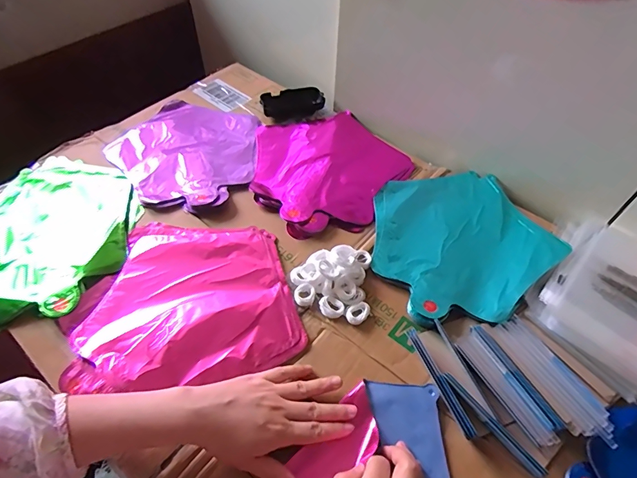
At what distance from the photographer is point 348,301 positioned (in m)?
0.480

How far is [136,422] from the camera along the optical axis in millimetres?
340

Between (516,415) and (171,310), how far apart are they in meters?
0.378

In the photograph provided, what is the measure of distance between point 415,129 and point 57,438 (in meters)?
0.596

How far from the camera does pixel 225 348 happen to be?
440 mm

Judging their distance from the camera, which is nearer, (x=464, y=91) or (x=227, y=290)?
(x=227, y=290)

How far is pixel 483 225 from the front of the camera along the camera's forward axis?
569 mm

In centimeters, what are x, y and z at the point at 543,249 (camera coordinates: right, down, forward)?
(28.8, 1.4, 53.0)

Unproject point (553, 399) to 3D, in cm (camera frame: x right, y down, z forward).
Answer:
(22.9, 15.7, 40.6)

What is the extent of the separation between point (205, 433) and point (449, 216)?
1.363 ft

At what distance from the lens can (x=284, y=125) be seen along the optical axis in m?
0.706

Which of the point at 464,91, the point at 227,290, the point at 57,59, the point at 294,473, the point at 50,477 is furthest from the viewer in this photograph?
the point at 57,59

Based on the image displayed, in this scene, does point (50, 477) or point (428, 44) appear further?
point (428, 44)

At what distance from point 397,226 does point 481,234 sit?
0.373 feet

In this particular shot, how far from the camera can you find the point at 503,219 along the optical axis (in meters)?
0.577

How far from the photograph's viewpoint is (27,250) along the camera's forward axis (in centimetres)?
54.5

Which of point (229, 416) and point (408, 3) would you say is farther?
point (408, 3)

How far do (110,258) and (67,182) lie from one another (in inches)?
6.86

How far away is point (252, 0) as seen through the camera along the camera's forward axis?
1.159 metres

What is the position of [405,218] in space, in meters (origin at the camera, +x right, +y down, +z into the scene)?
(0.121, -0.028, 0.571)

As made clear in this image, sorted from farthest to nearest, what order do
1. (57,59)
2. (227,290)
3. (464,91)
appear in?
(57,59) → (464,91) → (227,290)

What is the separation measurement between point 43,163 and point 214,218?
1.004ft

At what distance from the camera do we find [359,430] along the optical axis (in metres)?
0.398
